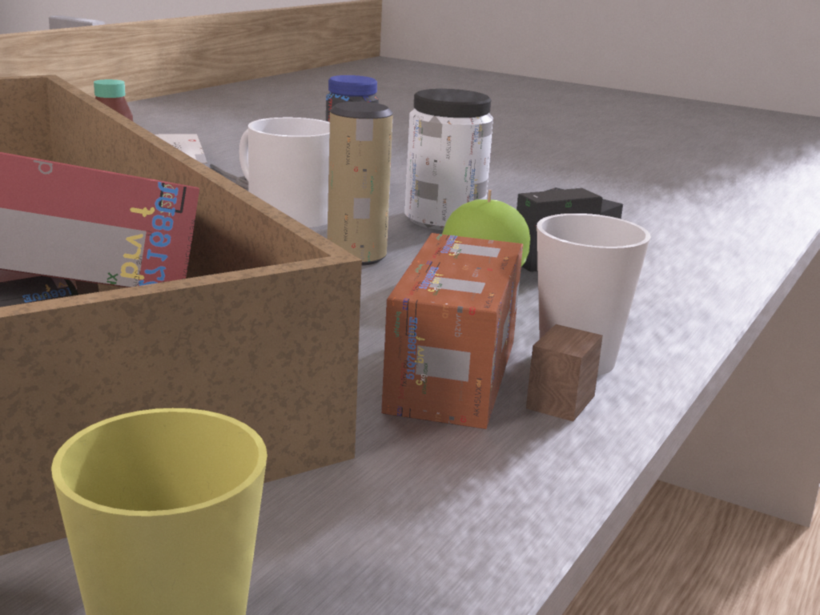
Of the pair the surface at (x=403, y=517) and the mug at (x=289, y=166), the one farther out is the mug at (x=289, y=166).
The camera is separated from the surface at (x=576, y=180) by 1195 mm.
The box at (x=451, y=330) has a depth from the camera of 597 mm.
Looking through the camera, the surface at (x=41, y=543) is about 487 mm away.
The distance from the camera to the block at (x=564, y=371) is 624 mm.
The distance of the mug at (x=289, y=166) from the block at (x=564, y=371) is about 419 mm.
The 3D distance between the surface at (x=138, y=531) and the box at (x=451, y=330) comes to 285 mm.
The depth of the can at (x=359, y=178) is 846 mm.
